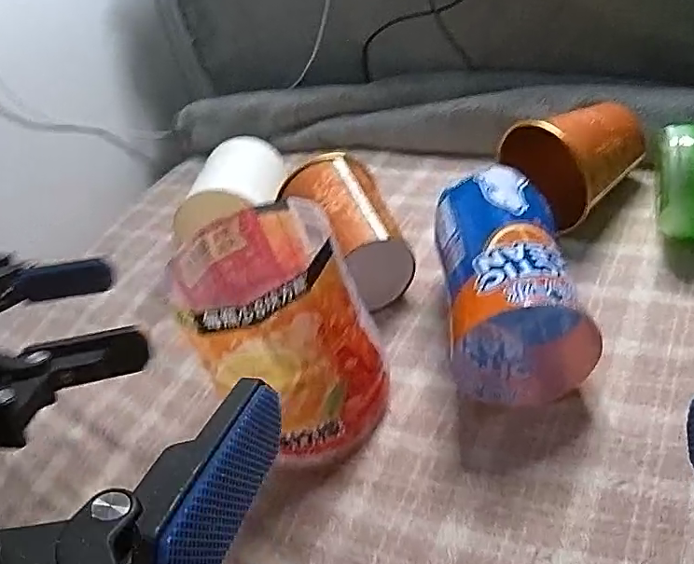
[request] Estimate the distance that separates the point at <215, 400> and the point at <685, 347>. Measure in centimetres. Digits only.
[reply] 25.3
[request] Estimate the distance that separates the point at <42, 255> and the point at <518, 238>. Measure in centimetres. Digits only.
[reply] 52.2
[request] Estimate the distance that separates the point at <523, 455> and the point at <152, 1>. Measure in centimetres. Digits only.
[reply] 64.8
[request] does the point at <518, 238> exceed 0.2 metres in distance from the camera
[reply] Yes.
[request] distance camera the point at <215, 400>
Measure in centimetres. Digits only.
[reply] 32.1
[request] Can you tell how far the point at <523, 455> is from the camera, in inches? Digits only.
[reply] 9.1
